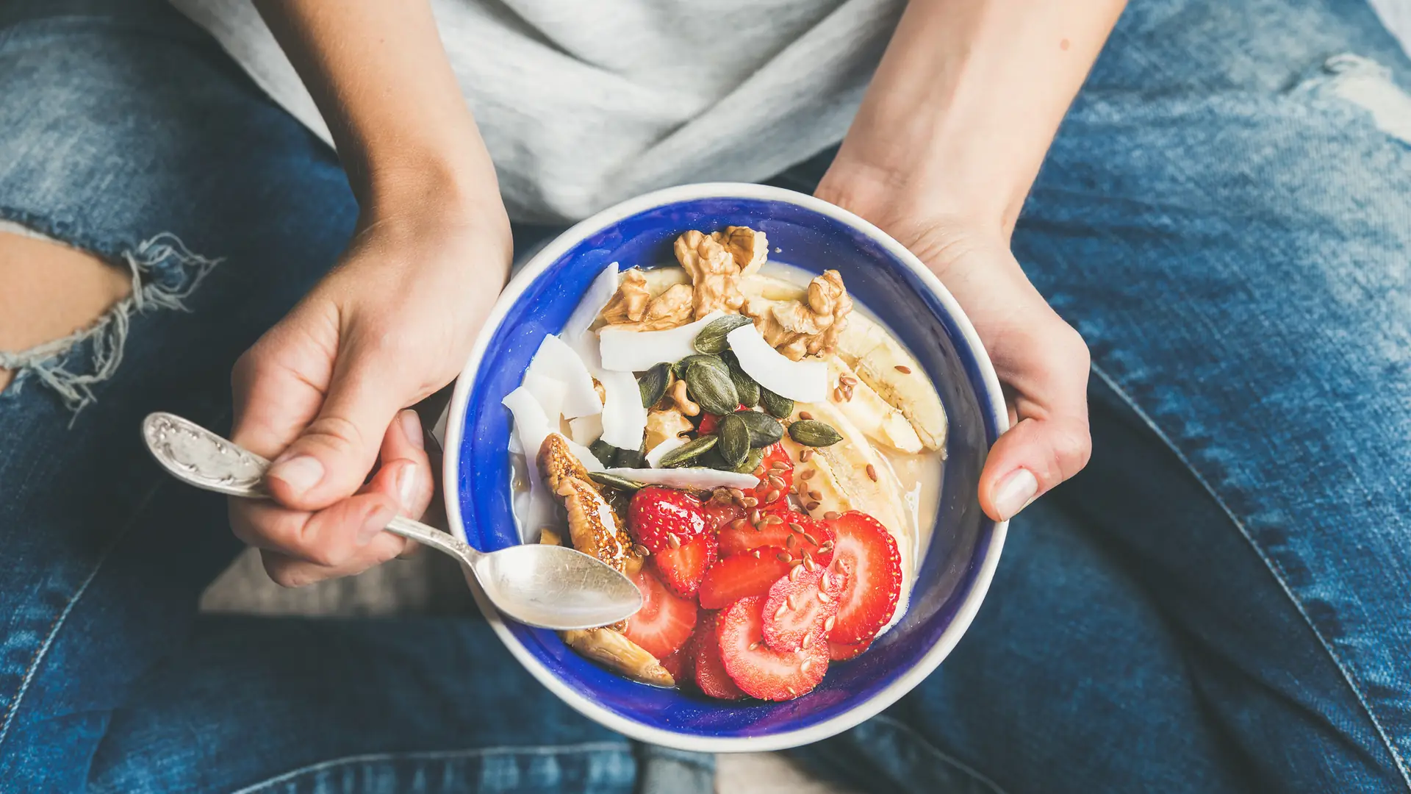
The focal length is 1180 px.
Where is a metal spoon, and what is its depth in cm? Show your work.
Pixel: (498, 574)
Opposite edges: (142, 434), (630, 612)
Span in the image = sqrt((630 - 142)^2 + (612 - 434)^2) = 519 px
Physical span ≈ 14.6 cm
Depth = focal length * physical span / span in the image = 1180 * 14.6 / 519 = 33.2 cm
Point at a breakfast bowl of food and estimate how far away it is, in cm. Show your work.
Pixel: (733, 464)
Opposite edges: (610, 209), (864, 718)
Span in the image = sqrt((864 - 610)^2 + (718 - 209)^2) = 569 px
Physical span ≈ 17.0 cm
Depth = focal length * physical span / span in the image = 1180 * 17.0 / 569 = 35.3 cm
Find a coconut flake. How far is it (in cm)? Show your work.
Pixel: (688, 478)
Opposite edges: (602, 472), (758, 482)
Span in the image = sqrt((758 - 602)^2 + (482 - 472)^2) = 156 px
Physical span ≈ 4.6 cm
Depth = focal length * physical span / span in the image = 1180 * 4.6 / 156 = 34.8 cm
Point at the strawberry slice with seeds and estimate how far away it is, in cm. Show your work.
Pixel: (864, 577)
Opposite edges: (864, 513), (865, 642)
Span in the image = sqrt((865 - 864)^2 + (642 - 513)^2) = 129 px
Physical span ≈ 3.7 cm
Depth = focal length * physical span / span in the image = 1180 * 3.7 / 129 = 33.8 cm
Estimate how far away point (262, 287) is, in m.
0.443
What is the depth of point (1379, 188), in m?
0.449
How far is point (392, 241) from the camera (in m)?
0.354
